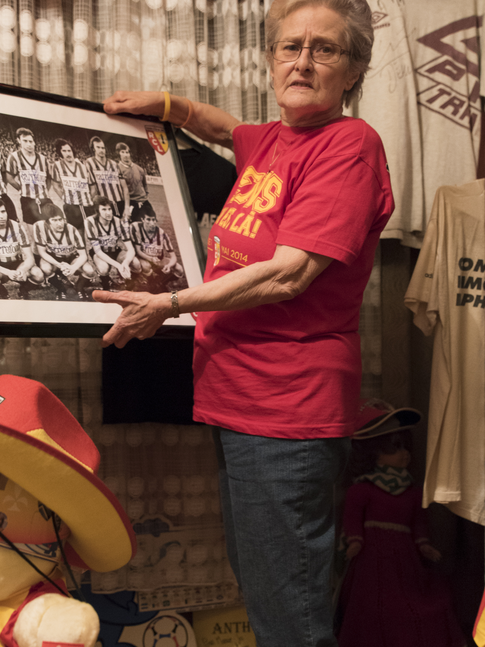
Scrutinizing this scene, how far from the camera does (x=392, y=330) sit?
6.81 ft

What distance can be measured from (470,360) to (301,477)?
2.42ft

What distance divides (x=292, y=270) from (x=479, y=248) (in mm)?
803

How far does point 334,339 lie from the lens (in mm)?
1252

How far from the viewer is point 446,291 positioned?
176 centimetres

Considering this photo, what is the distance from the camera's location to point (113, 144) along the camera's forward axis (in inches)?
58.0

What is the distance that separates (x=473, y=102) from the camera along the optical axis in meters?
1.96

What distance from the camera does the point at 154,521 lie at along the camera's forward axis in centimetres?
188

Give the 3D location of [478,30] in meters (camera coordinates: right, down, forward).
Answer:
(0.68, -0.85, 1.97)

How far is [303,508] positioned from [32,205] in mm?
786

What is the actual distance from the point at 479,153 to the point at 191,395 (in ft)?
3.63

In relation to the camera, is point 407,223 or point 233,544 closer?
point 233,544

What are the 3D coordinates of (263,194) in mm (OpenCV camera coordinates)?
(39, -246, 1273)

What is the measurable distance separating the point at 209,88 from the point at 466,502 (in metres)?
1.32

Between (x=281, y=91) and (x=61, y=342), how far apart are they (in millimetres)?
911

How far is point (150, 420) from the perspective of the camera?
1.71m

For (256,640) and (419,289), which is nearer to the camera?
(256,640)

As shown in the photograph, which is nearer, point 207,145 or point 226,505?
point 226,505

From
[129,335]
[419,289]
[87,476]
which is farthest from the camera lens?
[419,289]

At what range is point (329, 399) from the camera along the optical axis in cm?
123

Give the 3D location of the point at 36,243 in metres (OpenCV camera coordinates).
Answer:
(-0.41, -0.16, 1.30)

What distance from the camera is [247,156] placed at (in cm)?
147

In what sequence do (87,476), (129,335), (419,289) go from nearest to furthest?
(87,476), (129,335), (419,289)
